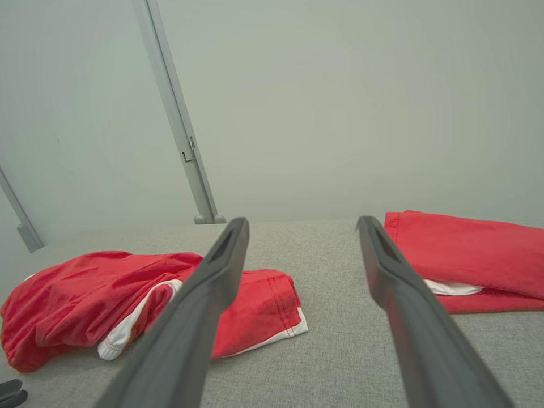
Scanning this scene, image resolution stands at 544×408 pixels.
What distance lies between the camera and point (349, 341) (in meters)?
0.232

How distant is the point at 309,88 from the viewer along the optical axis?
625 millimetres

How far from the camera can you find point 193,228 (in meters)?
0.531

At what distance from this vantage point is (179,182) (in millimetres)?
868

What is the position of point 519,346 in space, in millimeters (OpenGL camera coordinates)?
(190, -110, -194)

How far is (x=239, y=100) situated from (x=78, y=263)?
0.507 metres

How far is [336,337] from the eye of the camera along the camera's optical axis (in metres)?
0.239

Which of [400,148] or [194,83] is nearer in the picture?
[400,148]

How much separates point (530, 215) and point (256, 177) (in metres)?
0.646

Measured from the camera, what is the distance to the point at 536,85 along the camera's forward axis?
46.3cm

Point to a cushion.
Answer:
[302, 221]

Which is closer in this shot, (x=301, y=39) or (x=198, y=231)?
(x=198, y=231)

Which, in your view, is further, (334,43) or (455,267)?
(334,43)

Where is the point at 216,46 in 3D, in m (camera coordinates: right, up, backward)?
(-0.128, 0.368, -0.663)

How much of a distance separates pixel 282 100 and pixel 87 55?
1.864 ft

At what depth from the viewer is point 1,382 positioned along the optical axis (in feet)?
0.924

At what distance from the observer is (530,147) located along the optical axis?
50.5cm

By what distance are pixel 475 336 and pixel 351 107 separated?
0.512 metres
